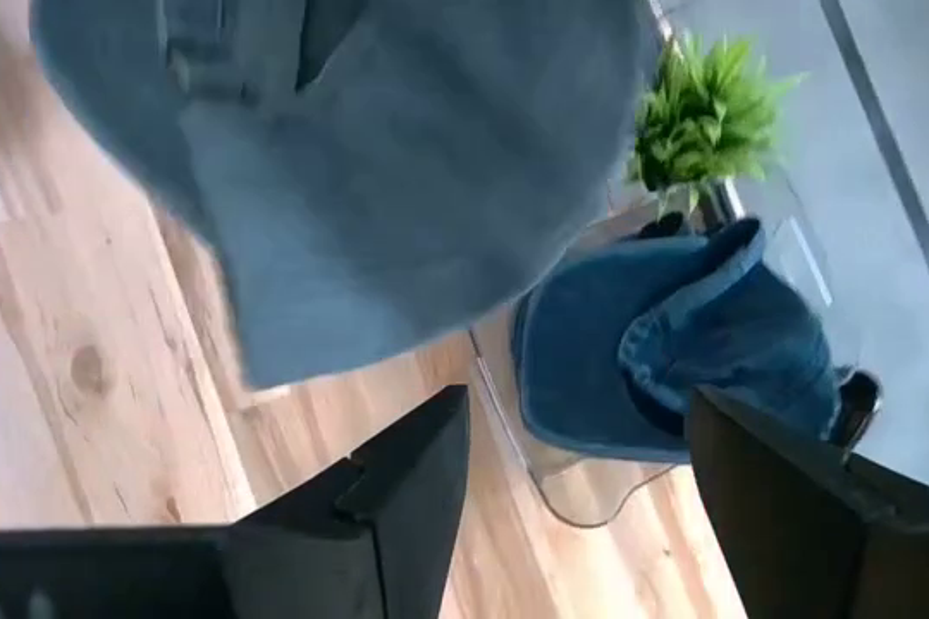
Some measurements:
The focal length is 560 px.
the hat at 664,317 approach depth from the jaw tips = 10.3 in
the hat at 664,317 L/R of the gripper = Right
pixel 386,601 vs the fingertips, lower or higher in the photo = Lower
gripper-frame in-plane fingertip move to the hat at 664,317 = 3.1 in right / 3.3 in down
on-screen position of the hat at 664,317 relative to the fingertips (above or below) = Above
